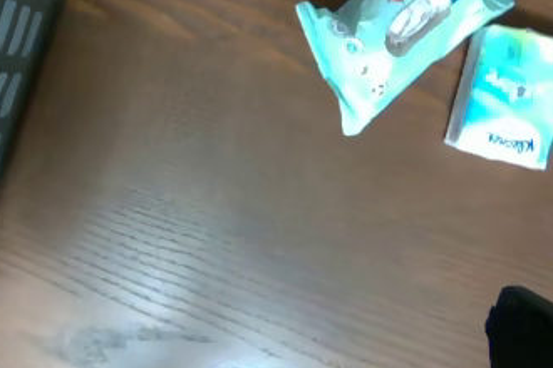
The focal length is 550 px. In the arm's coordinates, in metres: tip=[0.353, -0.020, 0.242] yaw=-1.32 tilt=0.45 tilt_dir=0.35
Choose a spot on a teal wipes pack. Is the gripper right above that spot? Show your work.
Teal wipes pack: pixel (428, 0)
Spot straight below the gripper: (240, 177)
Gap right in the picture ≈ 0.101 m
Gap up in the picture ≈ 0.102 m
Picture right, in the arm's axes = (cos(yaw), sin(yaw)) = (cos(-1.32), sin(-1.32)) = (0.248, -0.969)
Picture up, in the arm's axes = (-sin(yaw), cos(yaw)) = (0.969, 0.248)
Move = gap right · picture right + gap up · picture up = 0.101 · (0.248, -0.969) + 0.102 · (0.969, 0.248) = (0.124, -0.073) m
Goal = tip + move = (0.353, -0.020) + (0.124, -0.073) = (0.477, -0.093) m
Distance to move = √(0.124² + (-0.073)²) = 0.144 m
Lined up (within 0.02 m)? 0.144 ≥ 0.02, so no
